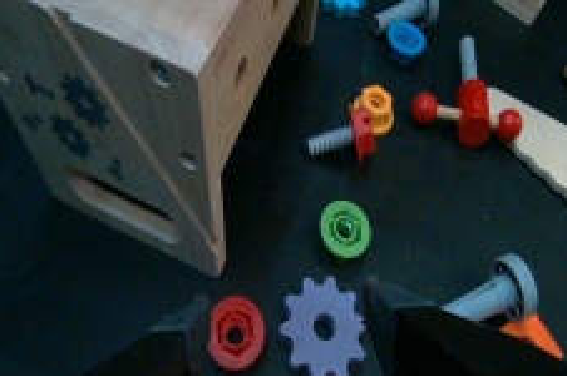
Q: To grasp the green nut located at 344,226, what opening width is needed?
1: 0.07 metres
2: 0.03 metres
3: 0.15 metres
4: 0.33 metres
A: 2
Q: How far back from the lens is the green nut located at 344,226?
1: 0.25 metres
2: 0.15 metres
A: 1
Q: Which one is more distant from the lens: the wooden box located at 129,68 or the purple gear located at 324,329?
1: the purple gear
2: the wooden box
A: 1
